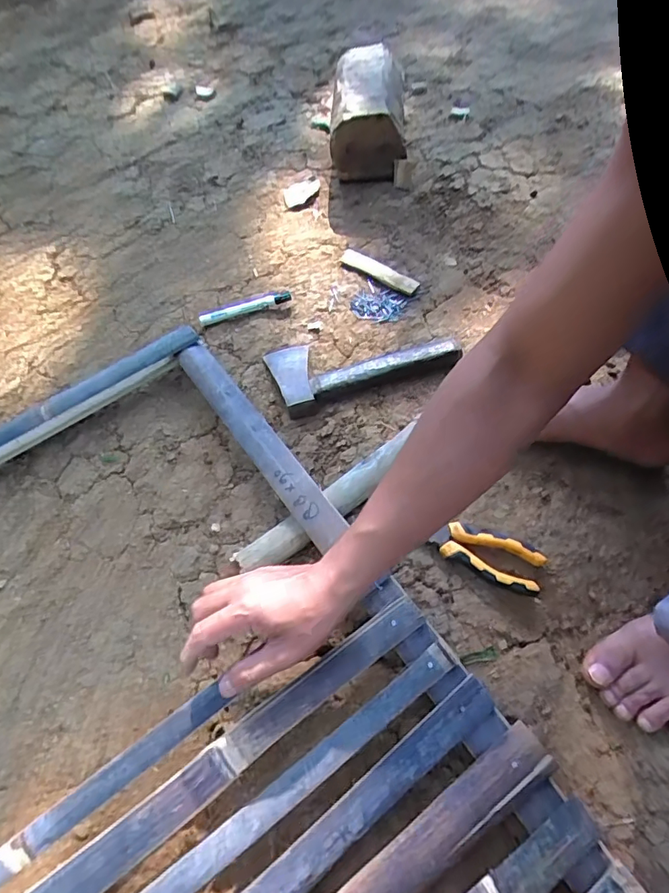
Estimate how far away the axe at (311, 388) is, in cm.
71.6
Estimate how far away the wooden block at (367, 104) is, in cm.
94.6
